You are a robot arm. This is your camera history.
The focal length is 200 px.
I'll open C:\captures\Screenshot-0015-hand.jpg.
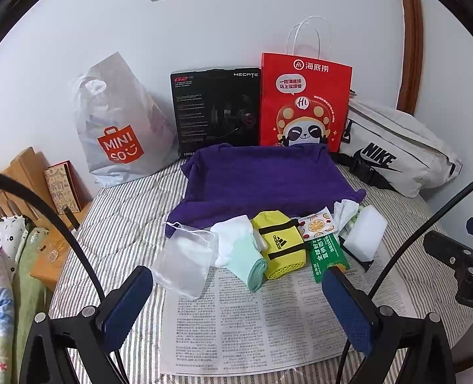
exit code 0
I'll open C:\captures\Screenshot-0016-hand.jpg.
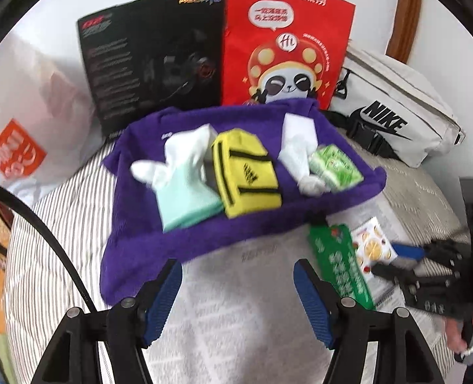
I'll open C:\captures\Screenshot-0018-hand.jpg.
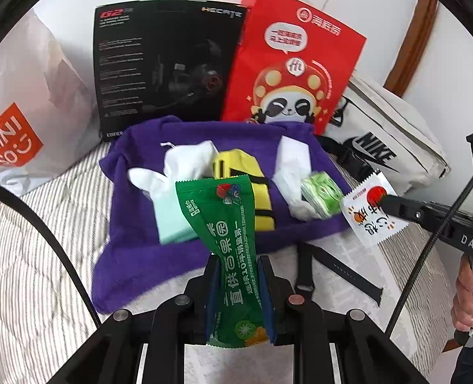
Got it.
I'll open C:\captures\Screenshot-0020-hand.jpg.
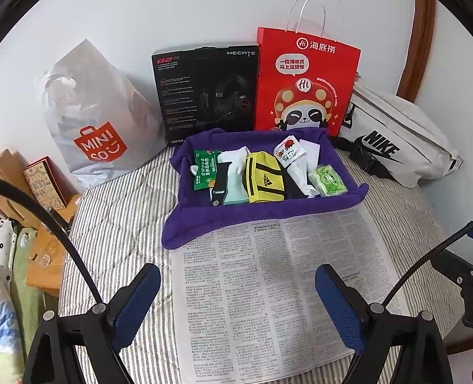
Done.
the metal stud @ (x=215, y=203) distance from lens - 0.335 m
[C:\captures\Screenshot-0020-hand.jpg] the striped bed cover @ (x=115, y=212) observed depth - 0.352 m
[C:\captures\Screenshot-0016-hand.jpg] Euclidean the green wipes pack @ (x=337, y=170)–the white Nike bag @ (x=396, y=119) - 0.226 m
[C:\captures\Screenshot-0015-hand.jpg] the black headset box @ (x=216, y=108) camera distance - 0.458 m
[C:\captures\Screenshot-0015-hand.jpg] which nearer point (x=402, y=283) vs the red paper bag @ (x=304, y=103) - point (x=402, y=283)
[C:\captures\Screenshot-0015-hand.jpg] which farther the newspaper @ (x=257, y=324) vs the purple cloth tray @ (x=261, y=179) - the purple cloth tray
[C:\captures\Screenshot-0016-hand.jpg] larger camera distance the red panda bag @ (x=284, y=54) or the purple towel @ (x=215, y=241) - the red panda bag
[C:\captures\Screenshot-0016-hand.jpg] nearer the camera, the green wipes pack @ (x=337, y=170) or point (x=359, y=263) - point (x=359, y=263)
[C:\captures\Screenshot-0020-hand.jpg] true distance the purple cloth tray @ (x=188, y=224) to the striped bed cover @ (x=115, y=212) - 0.174 m
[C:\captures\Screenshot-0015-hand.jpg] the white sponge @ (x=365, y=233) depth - 0.270 m
